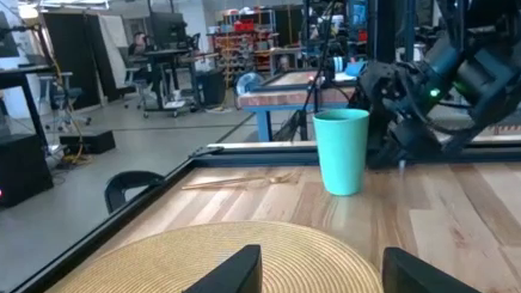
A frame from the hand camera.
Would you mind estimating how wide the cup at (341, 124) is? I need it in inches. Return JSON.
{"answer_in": 2.8}
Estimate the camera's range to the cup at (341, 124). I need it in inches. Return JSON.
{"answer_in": 22.0}
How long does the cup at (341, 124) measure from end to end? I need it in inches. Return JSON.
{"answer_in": 5.5}
